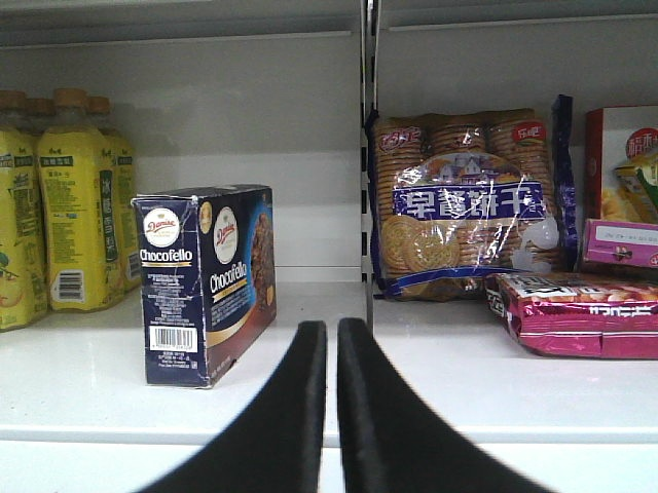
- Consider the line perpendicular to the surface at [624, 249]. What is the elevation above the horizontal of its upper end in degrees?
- 18 degrees
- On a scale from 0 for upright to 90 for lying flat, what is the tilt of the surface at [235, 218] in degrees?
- 1 degree
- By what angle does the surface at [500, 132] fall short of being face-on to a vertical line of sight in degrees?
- 74 degrees
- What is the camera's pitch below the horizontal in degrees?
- 9 degrees
